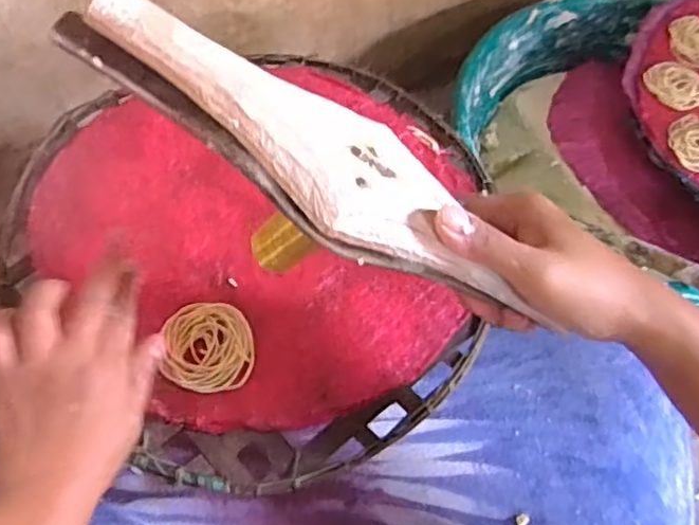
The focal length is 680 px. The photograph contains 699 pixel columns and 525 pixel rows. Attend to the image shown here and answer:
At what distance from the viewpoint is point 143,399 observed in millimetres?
427

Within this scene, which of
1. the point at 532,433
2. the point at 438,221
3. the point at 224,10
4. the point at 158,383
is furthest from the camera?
the point at 224,10

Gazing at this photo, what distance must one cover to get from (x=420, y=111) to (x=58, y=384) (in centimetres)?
40.6

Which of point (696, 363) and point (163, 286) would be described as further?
point (163, 286)

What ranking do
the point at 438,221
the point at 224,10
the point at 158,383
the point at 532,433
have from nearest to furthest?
the point at 438,221
the point at 158,383
the point at 532,433
the point at 224,10

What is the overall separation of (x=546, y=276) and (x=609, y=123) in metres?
0.578

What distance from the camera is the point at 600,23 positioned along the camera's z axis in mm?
916

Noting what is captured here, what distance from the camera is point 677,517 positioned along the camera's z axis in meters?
0.521

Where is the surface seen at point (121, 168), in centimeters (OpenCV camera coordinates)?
(-19.7, -8.1, 58.0)

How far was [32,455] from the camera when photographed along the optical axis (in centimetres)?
37.5

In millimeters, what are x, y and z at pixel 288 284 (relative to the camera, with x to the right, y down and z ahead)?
(-48, 17, 532)

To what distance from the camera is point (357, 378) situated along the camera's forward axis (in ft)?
1.630

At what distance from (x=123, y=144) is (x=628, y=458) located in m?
0.489

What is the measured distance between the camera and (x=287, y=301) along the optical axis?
0.524m

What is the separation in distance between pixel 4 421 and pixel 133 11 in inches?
9.26

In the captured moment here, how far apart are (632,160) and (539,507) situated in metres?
0.458

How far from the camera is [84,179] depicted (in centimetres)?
57.4

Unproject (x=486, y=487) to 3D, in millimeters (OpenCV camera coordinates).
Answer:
(105, 172, 525)

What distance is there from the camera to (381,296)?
0.531 meters

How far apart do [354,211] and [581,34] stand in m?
0.704

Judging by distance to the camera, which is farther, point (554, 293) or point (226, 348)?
point (226, 348)

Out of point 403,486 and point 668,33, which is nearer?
point 403,486

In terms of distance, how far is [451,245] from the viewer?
0.347 m
